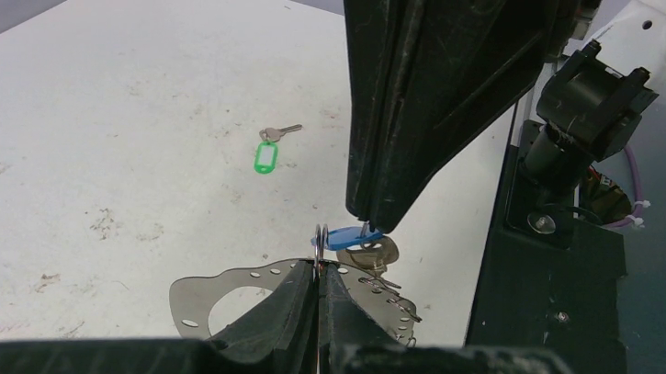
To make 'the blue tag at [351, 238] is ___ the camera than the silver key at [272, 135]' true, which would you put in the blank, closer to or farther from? Closer to.
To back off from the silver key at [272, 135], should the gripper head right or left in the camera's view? Right.
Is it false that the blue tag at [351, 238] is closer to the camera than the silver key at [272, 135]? No.
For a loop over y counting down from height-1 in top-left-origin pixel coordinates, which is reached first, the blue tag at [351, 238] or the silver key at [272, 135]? The blue tag.
